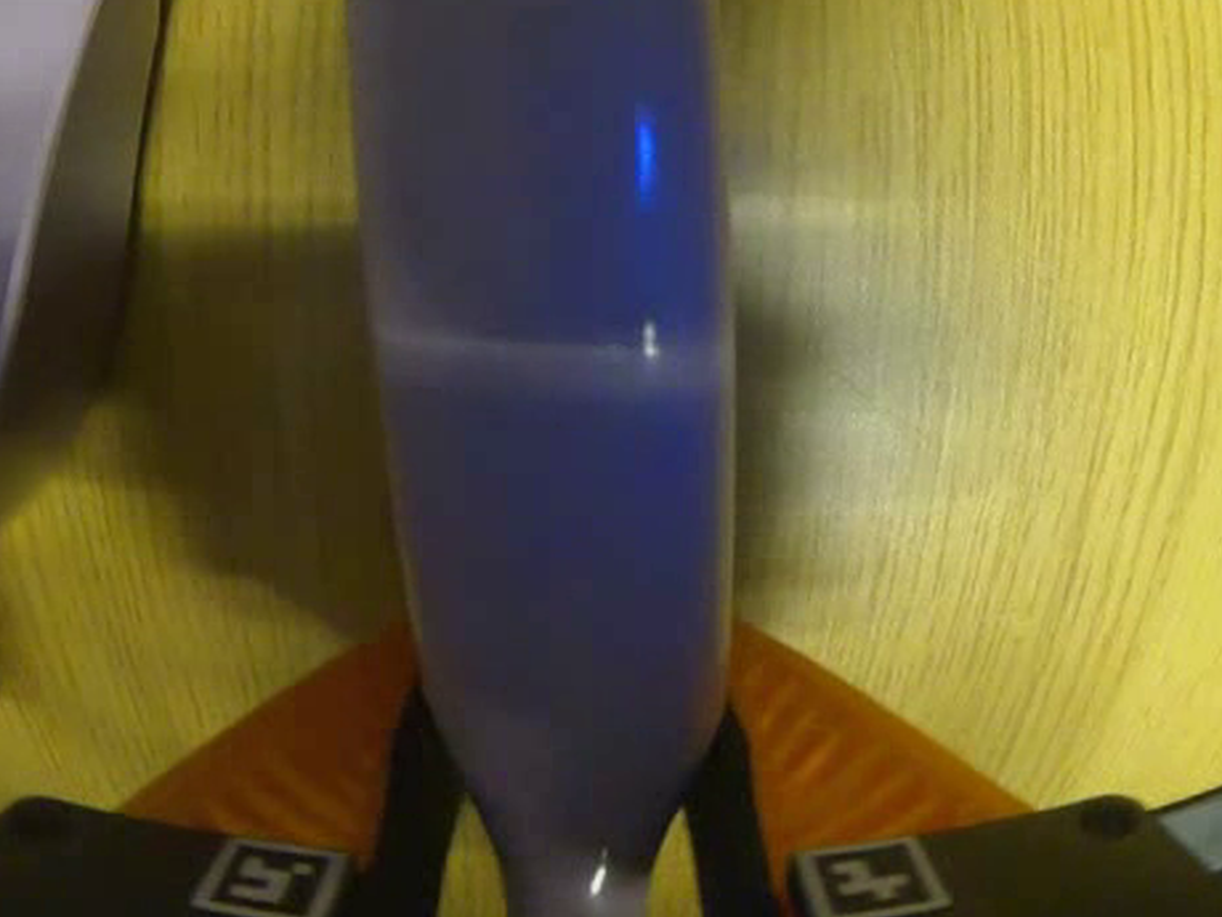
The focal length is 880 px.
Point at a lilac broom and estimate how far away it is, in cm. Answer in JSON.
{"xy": [540, 205], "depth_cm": 7.7}
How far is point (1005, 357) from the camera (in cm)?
13.6
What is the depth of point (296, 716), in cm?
10.3
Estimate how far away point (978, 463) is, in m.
0.142
